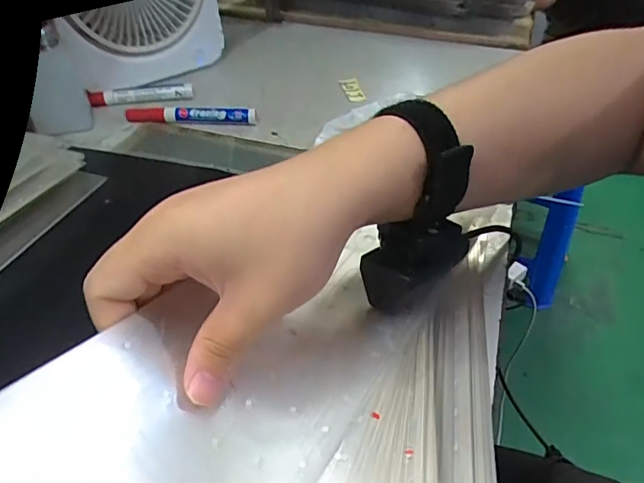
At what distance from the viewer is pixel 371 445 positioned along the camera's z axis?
0.212 m

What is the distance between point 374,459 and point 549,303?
1.459 metres

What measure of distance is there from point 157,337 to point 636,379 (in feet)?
5.916

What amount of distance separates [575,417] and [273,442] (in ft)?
5.272

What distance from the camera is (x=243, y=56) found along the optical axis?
0.674 metres

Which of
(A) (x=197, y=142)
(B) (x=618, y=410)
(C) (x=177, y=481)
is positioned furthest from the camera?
(B) (x=618, y=410)

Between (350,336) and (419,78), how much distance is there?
0.616 meters

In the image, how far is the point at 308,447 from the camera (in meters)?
0.210

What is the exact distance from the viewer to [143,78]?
593 mm

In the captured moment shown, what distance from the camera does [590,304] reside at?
152.5 centimetres

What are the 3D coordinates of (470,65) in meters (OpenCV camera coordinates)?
(0.236, -0.279, 0.750)

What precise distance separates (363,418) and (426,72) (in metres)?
0.661

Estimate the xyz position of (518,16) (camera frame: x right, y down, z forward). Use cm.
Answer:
(32.9, -37.7, 79.4)

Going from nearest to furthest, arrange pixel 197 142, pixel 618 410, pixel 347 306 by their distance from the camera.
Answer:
pixel 347 306 → pixel 197 142 → pixel 618 410

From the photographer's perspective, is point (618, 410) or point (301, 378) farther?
point (618, 410)

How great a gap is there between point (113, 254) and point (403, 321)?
155 mm

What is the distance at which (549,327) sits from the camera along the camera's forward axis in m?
1.483

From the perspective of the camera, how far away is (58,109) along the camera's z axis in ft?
1.561

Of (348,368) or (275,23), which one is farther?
(275,23)

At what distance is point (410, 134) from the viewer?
0.226m

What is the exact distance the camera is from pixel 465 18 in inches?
31.05

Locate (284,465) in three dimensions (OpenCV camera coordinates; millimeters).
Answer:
(-16, 97, 204)

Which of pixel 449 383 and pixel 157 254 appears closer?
pixel 157 254
